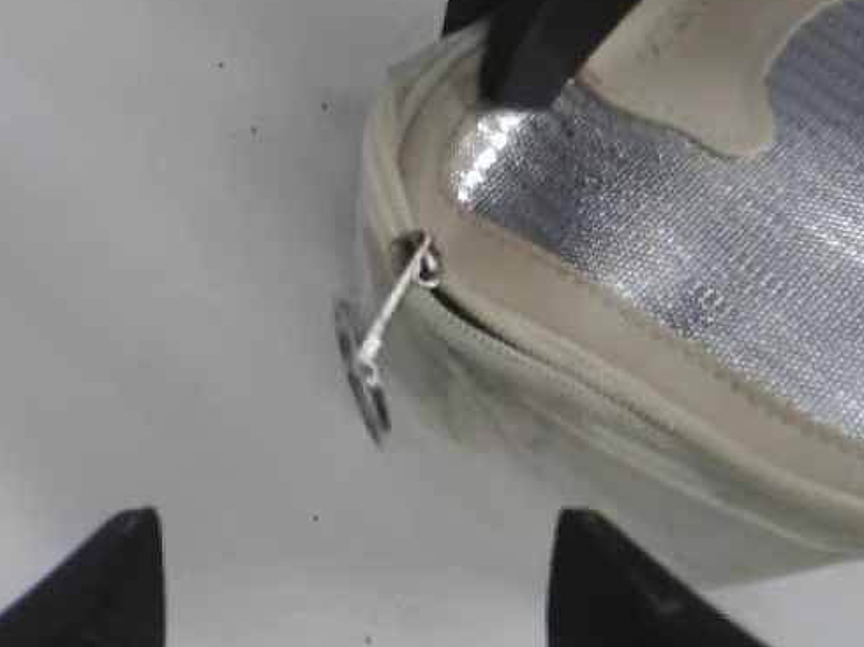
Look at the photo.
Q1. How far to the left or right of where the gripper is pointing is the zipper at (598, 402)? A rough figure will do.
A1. 4 cm right

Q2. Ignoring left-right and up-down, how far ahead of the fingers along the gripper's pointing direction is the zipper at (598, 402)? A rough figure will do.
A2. 4 cm

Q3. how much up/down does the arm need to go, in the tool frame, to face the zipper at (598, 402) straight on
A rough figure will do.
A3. 1 cm up

